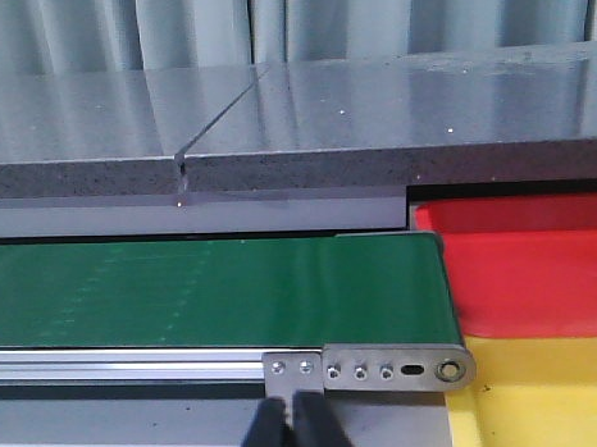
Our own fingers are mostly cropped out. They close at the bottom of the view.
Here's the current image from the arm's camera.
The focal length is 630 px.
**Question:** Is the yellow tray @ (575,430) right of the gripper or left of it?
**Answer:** That's right.

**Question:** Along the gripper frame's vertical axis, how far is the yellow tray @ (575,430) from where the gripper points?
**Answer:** You'd move 143 millimetres down.

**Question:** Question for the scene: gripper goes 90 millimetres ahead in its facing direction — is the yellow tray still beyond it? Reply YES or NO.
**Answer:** YES.

